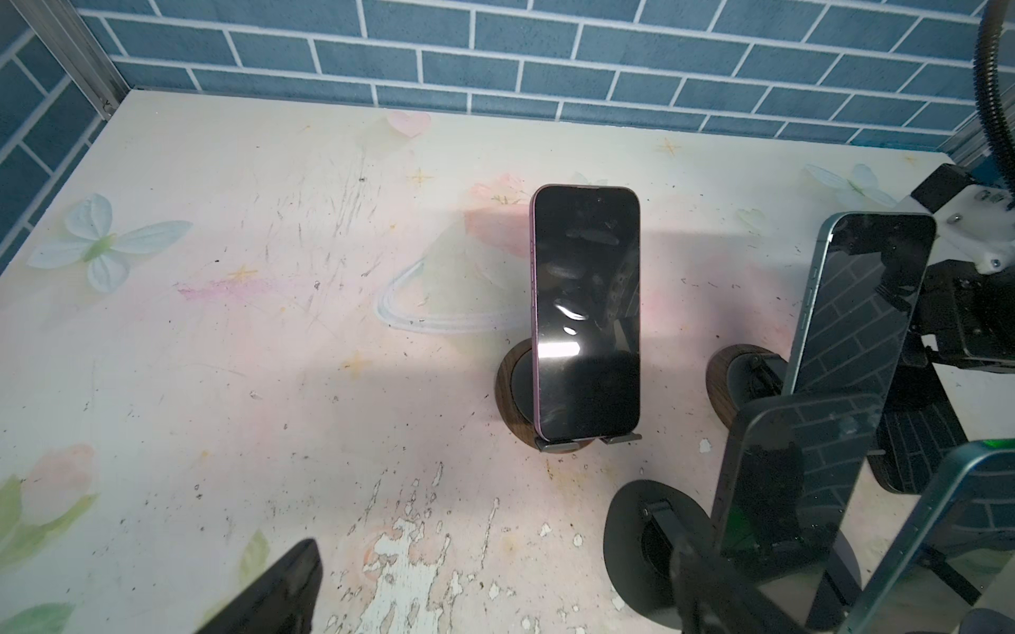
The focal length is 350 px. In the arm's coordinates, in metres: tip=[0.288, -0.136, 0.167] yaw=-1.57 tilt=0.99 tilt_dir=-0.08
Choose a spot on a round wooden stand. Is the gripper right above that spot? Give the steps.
Round wooden stand: at (513, 378)
Going straight down, the gripper lands at: (458, 560)
Offset right in the image ≈ 0.038 m
Offset up in the image ≈ 0.118 m
Image right, in the arm's axes = (cos(yaw), sin(yaw)) = (cos(-1.57), sin(-1.57)) = (0.001, -1.000)
Image up, in the arm's axes = (-sin(yaw), cos(yaw)) = (1.000, 0.001)
Move = offset right × image right + offset up × image up = 0.038 × (0.001, -1.000) + 0.118 × (1.000, 0.001) = (0.118, -0.038) m
Goal = tip + move = (0.288, -0.136) + (0.118, -0.038) = (0.406, -0.174) m
Length of the move = √(0.118² + (-0.038)²) = 0.124 m
Lined up (within 0.02 m)? 0.124 ≥ 0.02, so no
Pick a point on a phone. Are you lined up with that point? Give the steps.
Phone: at (587, 313)
Going straight down, the gripper lands at: (458, 560)
Offset right in the image ≈ 0.070 m
Offset up in the image ≈ 0.123 m
Image right, in the arm's axes = (cos(yaw), sin(yaw)) = (cos(-1.57), sin(-1.57)) = (0.001, -1.000)
Image up, in the arm's axes = (-sin(yaw), cos(yaw)) = (1.000, 0.001)
Move = offset right × image right + offset up × image up = 0.070 × (0.001, -1.000) + 0.123 × (1.000, 0.001) = (0.123, -0.070) m
Goal = tip + move = (0.288, -0.136) + (0.123, -0.070) = (0.411, -0.206) m
Length of the move = √(0.123² + (-0.070)²) = 0.142 m
Lined up (within 0.02 m)? 0.142 ≥ 0.02, so no
